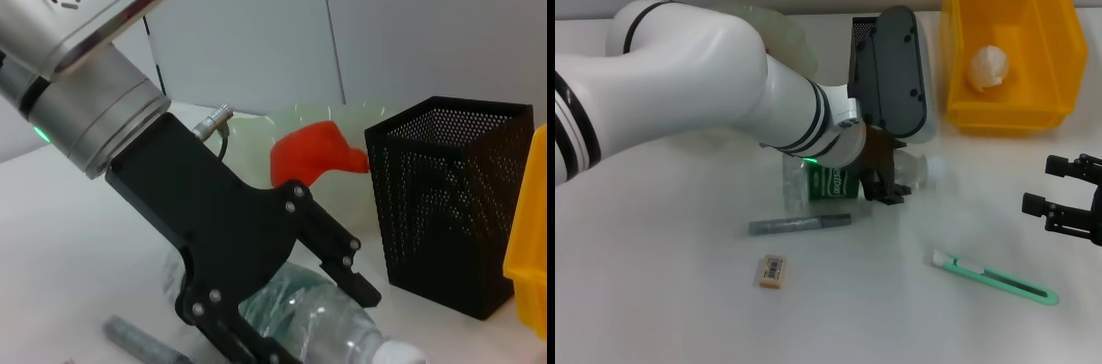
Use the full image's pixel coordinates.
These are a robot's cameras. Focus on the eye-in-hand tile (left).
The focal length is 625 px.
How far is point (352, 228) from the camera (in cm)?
50.2
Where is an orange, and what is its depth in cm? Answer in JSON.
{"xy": [314, 154], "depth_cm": 54.0}
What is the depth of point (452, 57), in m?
0.588
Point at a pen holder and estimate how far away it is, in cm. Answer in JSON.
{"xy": [446, 198], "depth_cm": 35.3}
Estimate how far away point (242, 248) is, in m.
0.283
